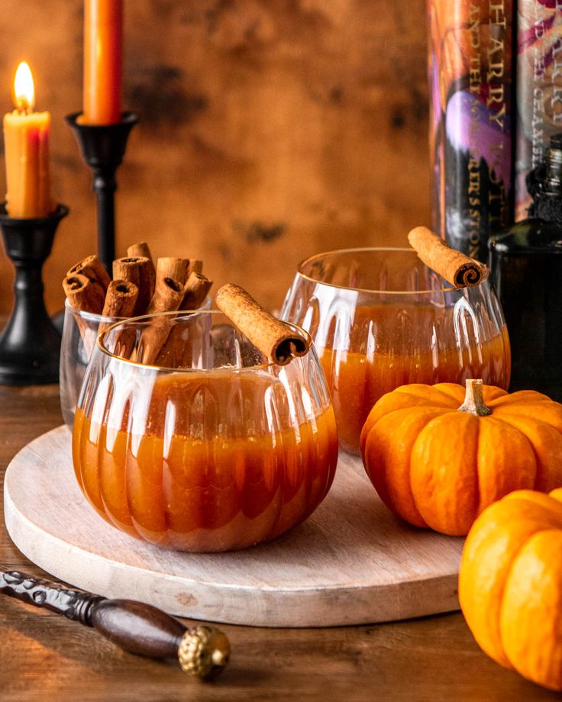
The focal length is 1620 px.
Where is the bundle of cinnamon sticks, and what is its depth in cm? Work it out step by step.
Location: (136, 291)
Edge pixels: (66, 294), (209, 288)
Size in pixels = √((209 - 66)² + (294 - 288)²) = 143 px
Actual size ≈ 6.5 cm
Distance from the camera = focal length · actual size / size in pixels = 1620 · 6.5 / 143 = 73.6 cm
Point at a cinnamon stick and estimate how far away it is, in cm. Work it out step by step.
Location: (261, 325)
Edge pixels: (218, 291), (303, 355)
Size in pixels = √((303 - 218)² + (355 - 291)²) = 106 px
Actual size ≈ 4.2 cm
Distance from the camera = focal length · actual size / size in pixels = 1620 · 4.2 / 106 = 64.2 cm
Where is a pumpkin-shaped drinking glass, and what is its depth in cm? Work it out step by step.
Location: (201, 434)
Edge pixels: (79, 400), (334, 473)
Size in pixels = √((334 - 79)² + (473 - 400)²) = 265 px
Actual size ≈ 10.4 cm
Distance from the camera = focal length · actual size / size in pixels = 1620 · 10.4 / 265 = 63.6 cm
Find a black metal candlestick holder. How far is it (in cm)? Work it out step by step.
Location: (103, 169)
Edge pixels: (101, 124), (109, 272)
Size in pixels = √((109 - 101)² + (272 - 124)²) = 148 px
Actual size ≈ 8.3 cm
Distance from the camera = focal length · actual size / size in pixels = 1620 · 8.3 / 148 = 90.9 cm
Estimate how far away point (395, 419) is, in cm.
66.4
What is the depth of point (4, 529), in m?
0.70
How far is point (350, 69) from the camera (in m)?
1.05
